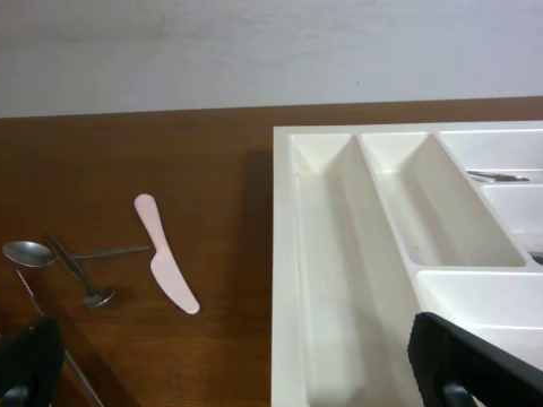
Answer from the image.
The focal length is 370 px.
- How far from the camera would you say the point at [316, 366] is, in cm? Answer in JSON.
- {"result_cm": 24.9}
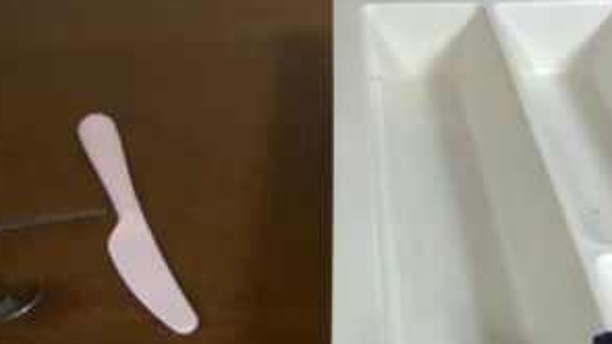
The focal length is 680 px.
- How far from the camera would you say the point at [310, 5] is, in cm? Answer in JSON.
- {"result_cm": 51.4}
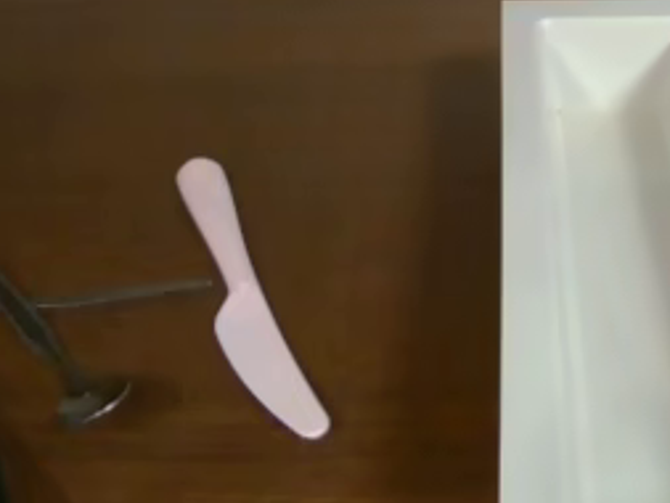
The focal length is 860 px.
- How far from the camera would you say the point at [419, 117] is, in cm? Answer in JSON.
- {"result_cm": 43.3}
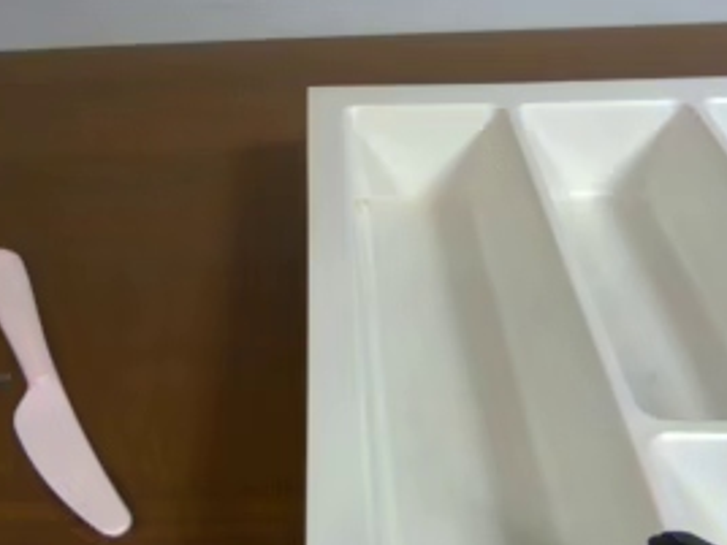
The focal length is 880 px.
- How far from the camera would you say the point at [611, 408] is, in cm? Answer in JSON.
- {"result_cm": 27.6}
